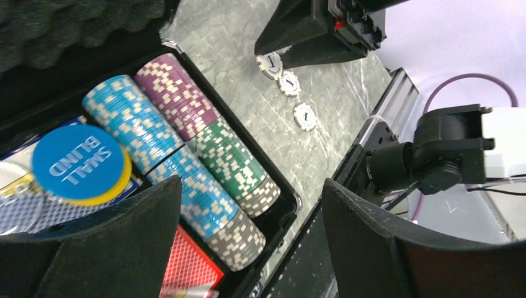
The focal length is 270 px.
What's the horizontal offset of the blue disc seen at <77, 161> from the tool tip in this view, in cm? 11.3 centimeters left
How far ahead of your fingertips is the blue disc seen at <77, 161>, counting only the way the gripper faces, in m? 0.020 meters
